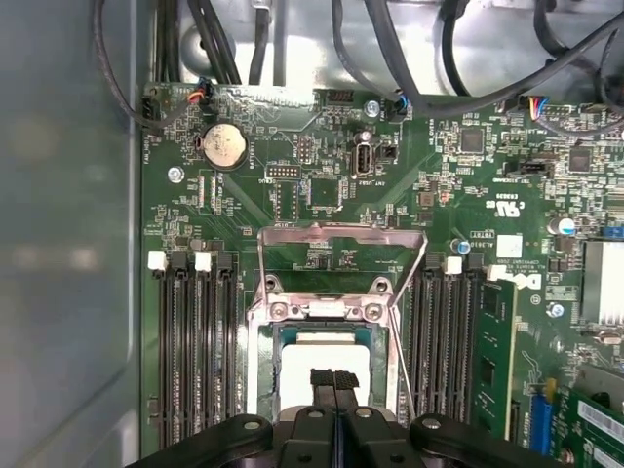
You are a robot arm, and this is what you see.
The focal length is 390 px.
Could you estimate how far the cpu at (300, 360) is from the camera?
188 millimeters

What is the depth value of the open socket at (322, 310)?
190 millimeters

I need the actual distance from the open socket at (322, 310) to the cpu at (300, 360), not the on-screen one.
26 millimeters

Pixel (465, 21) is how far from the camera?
206 millimeters

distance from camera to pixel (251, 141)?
190 millimeters

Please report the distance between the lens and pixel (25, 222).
109 millimeters

